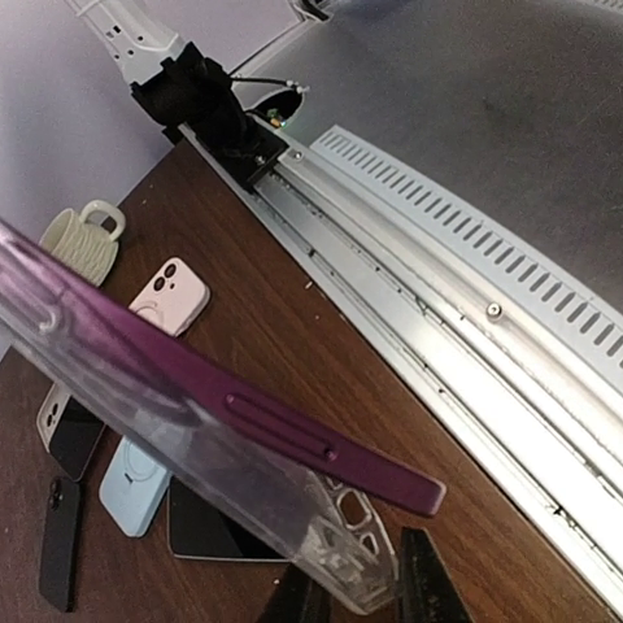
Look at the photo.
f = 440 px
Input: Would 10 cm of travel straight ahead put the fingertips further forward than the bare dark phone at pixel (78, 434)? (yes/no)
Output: no
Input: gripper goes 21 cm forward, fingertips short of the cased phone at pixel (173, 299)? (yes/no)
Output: yes
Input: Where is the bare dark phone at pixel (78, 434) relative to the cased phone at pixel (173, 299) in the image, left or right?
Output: left
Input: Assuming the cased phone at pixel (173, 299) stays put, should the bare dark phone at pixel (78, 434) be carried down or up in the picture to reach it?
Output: up
